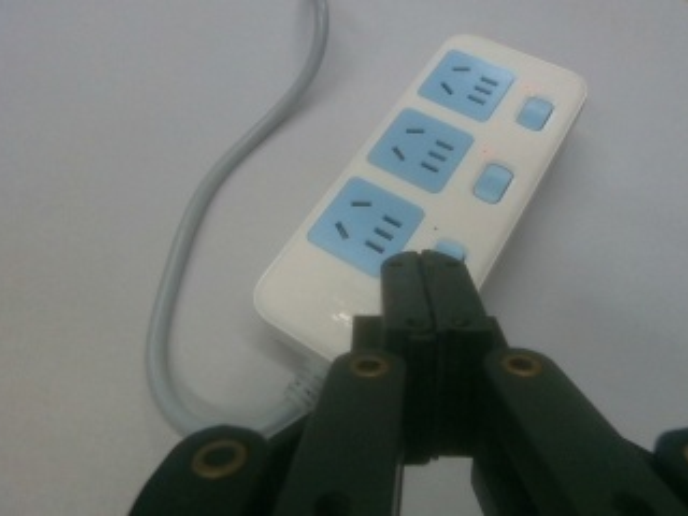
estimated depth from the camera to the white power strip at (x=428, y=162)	7.4 inches
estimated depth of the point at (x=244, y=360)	7.5 inches
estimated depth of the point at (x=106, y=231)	8.8 inches
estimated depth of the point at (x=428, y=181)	7.2 inches
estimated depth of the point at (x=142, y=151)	9.5 inches
